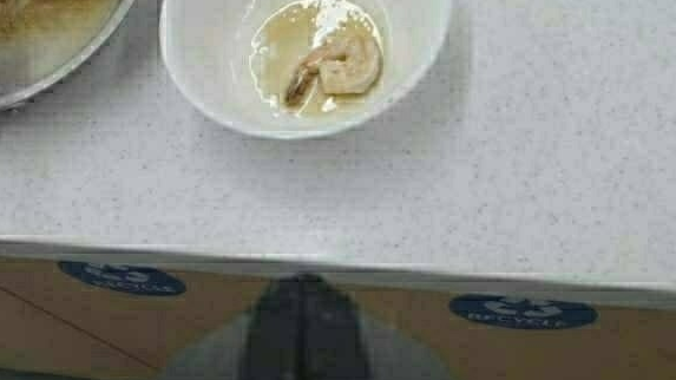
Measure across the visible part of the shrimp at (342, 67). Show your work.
True size ≈ 4.9 cm
Edge pixels: (292, 76), (382, 60)
Size in pixels = √((382 - 292)² + (76 - 60)²) = 91 px
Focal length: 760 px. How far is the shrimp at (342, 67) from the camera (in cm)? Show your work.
Distance = focal length · true size / size in pixels = 760 · 4.9 / 91 = 40.9 cm
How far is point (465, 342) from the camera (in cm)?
60.9
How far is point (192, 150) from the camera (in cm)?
41.9
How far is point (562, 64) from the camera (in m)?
0.396
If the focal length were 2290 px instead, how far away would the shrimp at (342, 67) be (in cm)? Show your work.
Distance = focal length · true size / size in pixels = 2290 · 4.9 / 91 = 123.3 cm
